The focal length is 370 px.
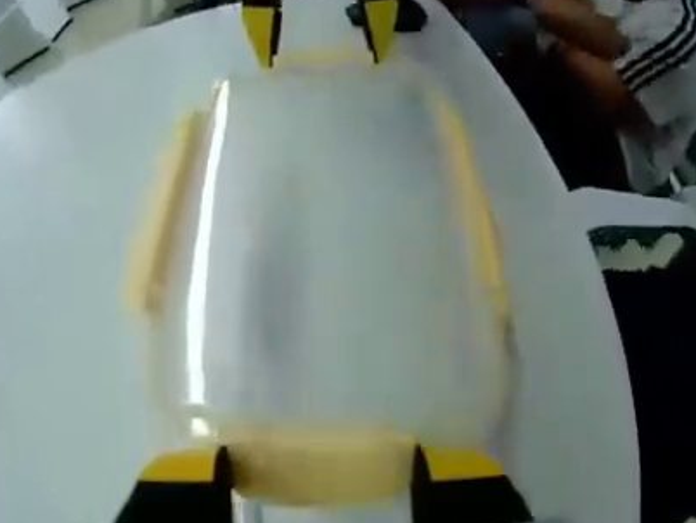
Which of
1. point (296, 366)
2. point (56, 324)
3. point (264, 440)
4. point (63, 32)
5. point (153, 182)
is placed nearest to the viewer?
point (264, 440)

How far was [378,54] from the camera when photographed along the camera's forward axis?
0.655ft

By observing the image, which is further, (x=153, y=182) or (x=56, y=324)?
(x=153, y=182)

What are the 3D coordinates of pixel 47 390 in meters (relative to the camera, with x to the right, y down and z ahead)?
(-0.226, 0.096, 0.194)

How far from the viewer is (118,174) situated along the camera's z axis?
0.926 feet

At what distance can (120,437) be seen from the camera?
0.183m

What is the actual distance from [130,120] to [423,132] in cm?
29.7

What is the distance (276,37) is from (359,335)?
0.180 meters

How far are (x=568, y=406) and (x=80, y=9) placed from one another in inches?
197.78

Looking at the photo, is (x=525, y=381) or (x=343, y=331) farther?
(x=525, y=381)

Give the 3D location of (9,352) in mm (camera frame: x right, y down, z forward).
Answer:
(-291, 76, 206)

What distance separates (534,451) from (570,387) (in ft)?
0.155

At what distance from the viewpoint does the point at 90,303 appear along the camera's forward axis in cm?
22.6

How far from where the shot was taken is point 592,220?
34.7cm

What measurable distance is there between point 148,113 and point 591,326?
1.443 feet

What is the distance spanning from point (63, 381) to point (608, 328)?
15.63 inches

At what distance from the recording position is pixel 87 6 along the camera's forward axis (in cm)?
259.5

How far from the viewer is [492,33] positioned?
0.730m

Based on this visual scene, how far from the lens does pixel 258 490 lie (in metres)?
0.099

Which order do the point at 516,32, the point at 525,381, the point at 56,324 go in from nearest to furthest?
1. the point at 525,381
2. the point at 56,324
3. the point at 516,32

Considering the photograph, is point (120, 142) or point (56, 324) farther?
point (120, 142)

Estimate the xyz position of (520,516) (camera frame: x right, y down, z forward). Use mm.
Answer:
(42, 58, 62)

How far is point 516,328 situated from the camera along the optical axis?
8.29 inches
